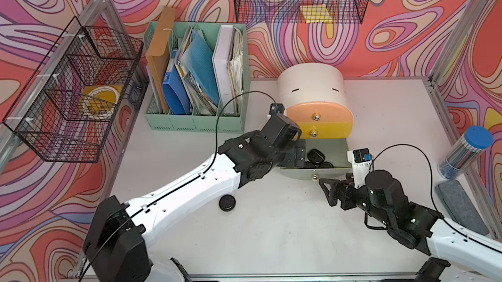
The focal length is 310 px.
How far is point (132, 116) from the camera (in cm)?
117.2
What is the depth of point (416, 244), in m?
0.591
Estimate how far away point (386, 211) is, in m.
0.630
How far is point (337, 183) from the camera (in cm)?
72.8
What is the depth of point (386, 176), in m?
0.637
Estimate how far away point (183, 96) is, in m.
1.014
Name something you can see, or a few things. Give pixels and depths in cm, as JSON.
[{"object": "yellow middle drawer", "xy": [312, 130], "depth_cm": 89.9}, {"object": "white three-drawer cabinet", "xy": [316, 101], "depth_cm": 83.0}, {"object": "blue-capped clear tube", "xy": [453, 164], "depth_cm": 90.2}, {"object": "brown folder", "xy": [157, 59], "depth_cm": 83.2}, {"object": "yellow tape roll", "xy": [100, 101], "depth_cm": 71.0}, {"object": "green file organizer", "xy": [189, 123], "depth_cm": 102.5}]
